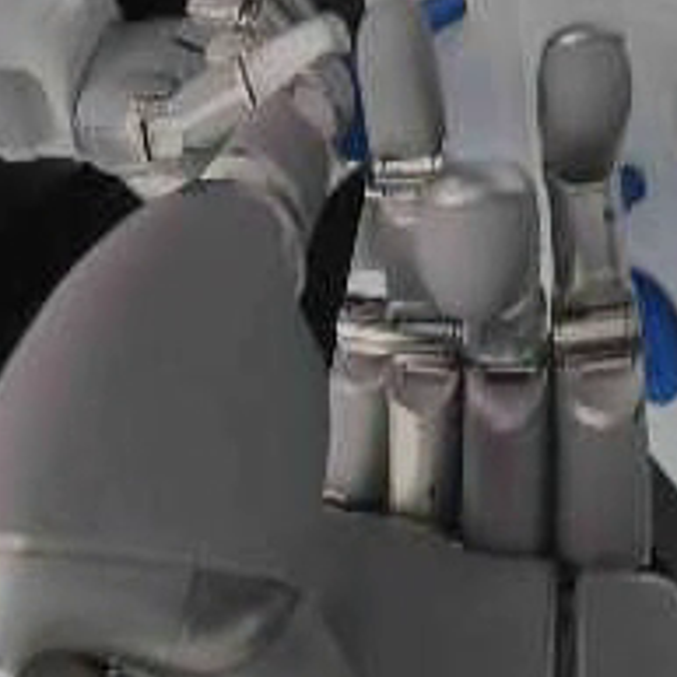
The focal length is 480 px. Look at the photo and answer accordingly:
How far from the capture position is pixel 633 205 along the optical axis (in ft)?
0.611

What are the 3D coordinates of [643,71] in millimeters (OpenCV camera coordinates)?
(114, -72, 142)

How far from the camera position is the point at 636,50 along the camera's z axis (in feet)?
0.475

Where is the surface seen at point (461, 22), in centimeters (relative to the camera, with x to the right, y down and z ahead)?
(6.8, -13.2, 22.5)

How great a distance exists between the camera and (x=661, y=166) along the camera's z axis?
0.156 m

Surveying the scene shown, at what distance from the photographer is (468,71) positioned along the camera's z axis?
0.793 ft

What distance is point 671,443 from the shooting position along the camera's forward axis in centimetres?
23.3

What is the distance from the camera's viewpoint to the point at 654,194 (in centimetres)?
16.8

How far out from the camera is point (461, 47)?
23.6 cm

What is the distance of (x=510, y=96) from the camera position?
221 mm

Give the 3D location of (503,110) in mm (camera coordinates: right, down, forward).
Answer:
(89, -94, 231)

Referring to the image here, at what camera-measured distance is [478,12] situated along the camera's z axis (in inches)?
8.24
